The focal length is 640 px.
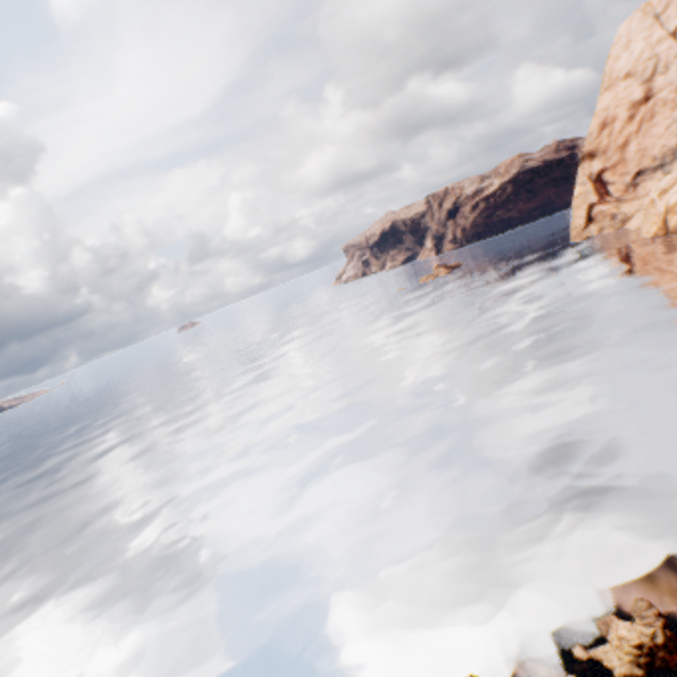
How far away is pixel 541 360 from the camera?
44.9 meters

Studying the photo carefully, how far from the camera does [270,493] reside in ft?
127

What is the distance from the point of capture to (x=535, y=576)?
2149 cm

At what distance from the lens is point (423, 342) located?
65.8 metres

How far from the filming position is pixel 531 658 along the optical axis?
1795 centimetres

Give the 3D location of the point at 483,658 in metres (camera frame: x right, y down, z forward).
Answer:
(4.09, 9.27, 18.56)

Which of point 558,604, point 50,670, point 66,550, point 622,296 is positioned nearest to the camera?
point 558,604

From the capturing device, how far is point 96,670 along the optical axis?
2524 cm

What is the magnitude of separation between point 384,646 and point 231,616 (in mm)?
8073

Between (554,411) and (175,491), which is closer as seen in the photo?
(554,411)

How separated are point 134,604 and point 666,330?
34806 millimetres

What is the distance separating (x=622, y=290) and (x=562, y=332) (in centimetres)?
948

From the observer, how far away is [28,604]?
34940 mm

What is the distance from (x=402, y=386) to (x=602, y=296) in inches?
749

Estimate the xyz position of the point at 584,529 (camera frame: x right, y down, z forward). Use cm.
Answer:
(855, 679, 2320)

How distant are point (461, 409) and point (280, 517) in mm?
13678

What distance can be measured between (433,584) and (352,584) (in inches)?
138

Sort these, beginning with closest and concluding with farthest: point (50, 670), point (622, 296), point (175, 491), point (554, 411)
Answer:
point (50, 670)
point (554, 411)
point (175, 491)
point (622, 296)

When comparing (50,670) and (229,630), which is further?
(50,670)

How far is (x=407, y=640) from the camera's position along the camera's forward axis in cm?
2043

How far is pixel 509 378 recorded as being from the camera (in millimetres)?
43613

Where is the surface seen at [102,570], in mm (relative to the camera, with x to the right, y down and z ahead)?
(-14074, 13836, 35980)
